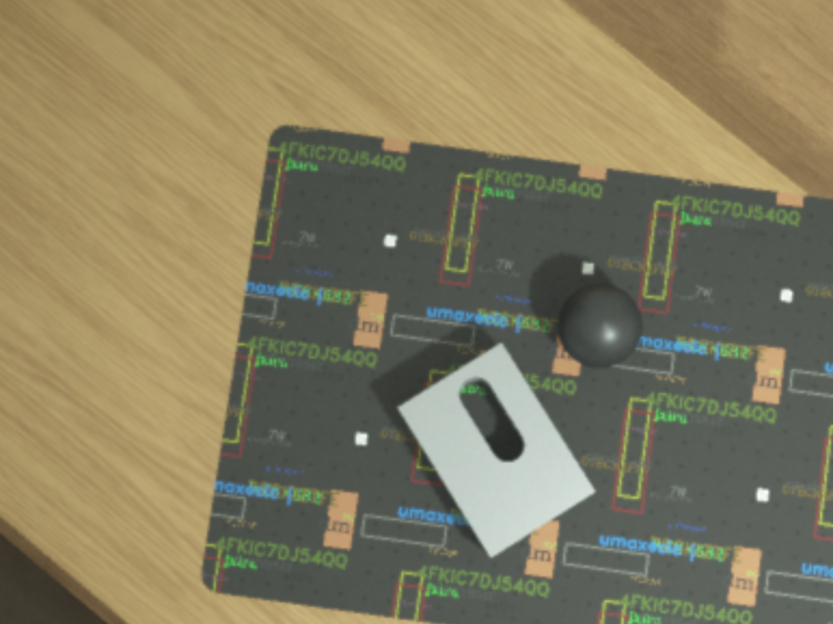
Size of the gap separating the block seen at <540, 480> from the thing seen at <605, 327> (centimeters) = 4.0 cm
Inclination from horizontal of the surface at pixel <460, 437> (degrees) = 0 deg
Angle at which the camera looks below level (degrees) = 82 deg
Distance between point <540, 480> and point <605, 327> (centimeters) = 12.8 cm
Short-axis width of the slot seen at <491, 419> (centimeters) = 2.7 cm
